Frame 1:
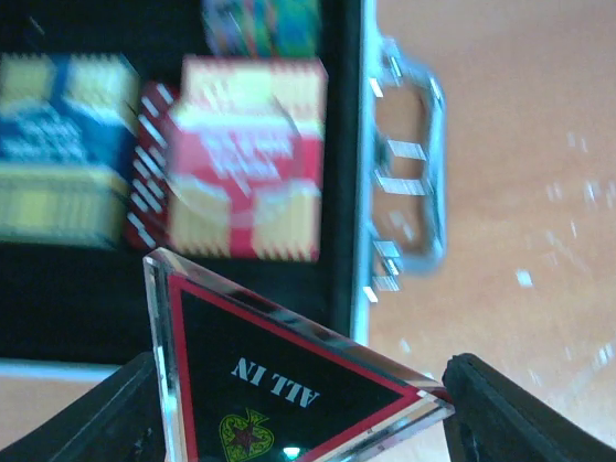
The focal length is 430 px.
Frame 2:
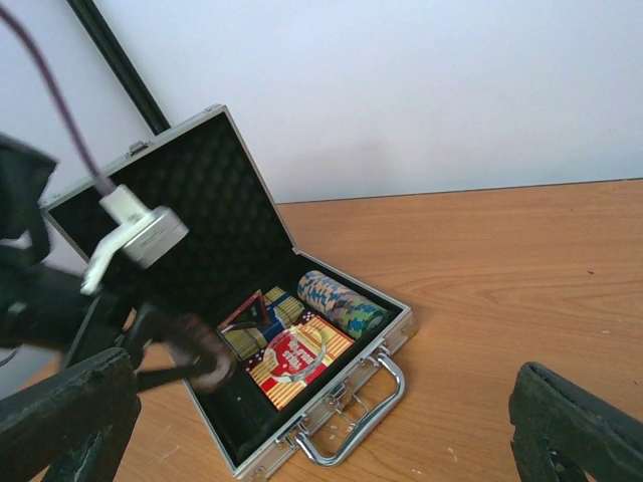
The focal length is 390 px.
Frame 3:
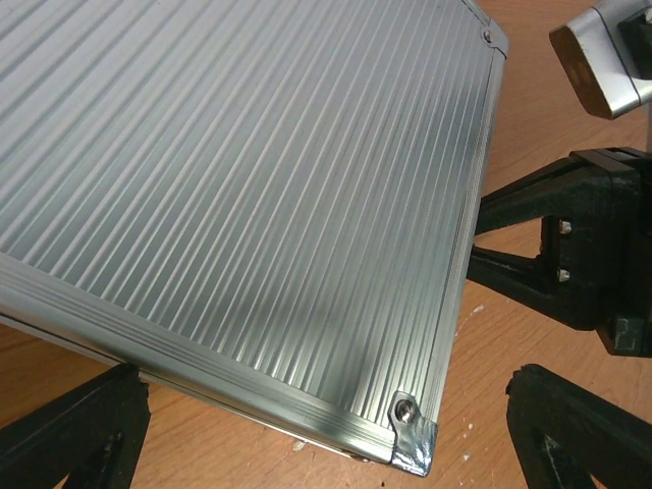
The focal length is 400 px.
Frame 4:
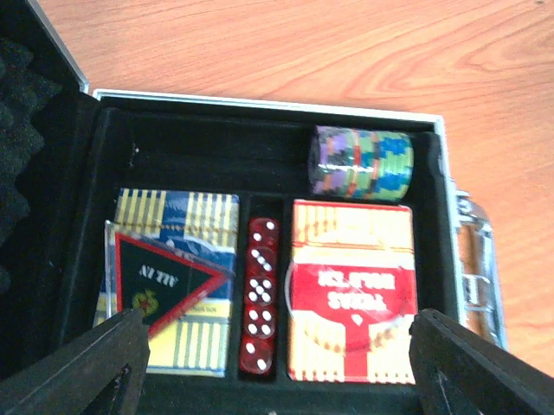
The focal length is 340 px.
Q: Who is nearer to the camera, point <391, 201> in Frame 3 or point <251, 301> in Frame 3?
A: point <251, 301> in Frame 3
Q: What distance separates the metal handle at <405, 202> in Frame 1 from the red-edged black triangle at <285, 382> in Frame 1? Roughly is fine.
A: 148 mm
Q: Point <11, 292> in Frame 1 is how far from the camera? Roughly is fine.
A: 200 mm
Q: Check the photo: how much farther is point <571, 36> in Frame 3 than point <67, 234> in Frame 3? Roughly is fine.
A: 73 mm
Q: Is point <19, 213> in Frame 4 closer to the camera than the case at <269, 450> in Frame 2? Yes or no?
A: yes
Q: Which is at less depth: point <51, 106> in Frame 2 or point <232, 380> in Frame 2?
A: point <232, 380> in Frame 2
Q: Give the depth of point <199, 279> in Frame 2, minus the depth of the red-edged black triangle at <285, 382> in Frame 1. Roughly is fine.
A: 380 mm
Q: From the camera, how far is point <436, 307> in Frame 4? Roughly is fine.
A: 173 mm
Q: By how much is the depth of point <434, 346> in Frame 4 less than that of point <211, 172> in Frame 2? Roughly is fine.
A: 355 mm
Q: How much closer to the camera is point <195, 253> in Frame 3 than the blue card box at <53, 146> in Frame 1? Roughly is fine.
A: 109 mm
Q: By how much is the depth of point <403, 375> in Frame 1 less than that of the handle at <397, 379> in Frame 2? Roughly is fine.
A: 248 mm
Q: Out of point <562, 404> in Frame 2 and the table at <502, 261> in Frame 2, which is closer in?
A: point <562, 404> in Frame 2
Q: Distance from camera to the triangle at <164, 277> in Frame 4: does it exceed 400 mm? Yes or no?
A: no
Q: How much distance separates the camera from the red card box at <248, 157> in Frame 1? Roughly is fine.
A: 191 mm
